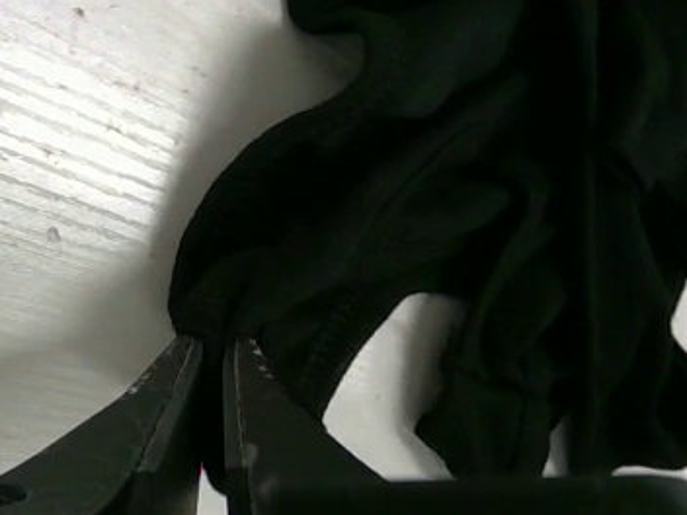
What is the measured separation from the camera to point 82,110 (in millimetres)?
152

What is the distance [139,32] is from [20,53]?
0.03 metres

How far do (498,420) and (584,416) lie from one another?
0.04m

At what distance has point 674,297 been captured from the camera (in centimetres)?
30.5

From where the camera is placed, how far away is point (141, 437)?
0.301ft

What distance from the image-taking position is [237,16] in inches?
6.97

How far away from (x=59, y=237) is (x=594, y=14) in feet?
0.53

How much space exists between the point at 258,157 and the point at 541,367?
0.13 m

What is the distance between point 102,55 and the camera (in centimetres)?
15.4

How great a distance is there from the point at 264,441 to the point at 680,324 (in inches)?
11.88

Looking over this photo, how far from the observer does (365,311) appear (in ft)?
0.65

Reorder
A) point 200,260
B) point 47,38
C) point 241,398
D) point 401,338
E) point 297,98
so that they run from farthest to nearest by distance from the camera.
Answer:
point 401,338 > point 297,98 > point 200,260 > point 47,38 > point 241,398

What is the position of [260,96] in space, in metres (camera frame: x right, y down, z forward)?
(-0.020, -0.039, 0.183)

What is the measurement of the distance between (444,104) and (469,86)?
0.01 meters

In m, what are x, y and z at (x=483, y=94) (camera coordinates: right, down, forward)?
(0.038, -0.045, 0.217)

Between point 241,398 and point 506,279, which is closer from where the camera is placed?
point 241,398

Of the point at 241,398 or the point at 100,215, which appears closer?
the point at 241,398

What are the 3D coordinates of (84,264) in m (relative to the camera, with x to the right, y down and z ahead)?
(-0.054, 0.001, 0.154)

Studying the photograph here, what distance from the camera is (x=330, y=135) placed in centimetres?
18.0

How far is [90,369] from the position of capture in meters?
0.16

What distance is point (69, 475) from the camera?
7.8 centimetres

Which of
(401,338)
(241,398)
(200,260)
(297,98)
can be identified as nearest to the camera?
(241,398)

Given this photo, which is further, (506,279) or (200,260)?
(506,279)
